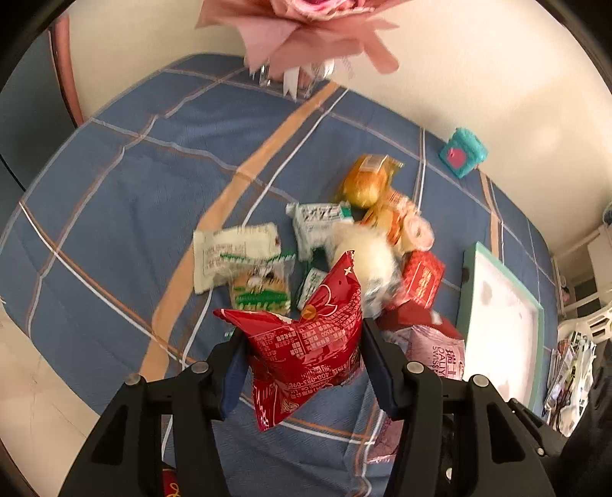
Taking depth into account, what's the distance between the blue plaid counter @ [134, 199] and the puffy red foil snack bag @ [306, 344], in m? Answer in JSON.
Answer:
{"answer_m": 0.263}
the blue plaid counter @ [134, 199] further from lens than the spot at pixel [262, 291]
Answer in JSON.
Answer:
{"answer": true}
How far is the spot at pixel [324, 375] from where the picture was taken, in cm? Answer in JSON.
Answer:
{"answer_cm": 8.7}
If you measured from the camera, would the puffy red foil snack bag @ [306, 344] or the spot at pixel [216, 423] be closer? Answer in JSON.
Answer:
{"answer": "puffy red foil snack bag @ [306, 344]"}
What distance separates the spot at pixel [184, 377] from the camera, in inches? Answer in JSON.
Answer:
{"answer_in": 2.6}
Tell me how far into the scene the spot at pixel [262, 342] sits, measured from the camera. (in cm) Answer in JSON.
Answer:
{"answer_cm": 8.4}
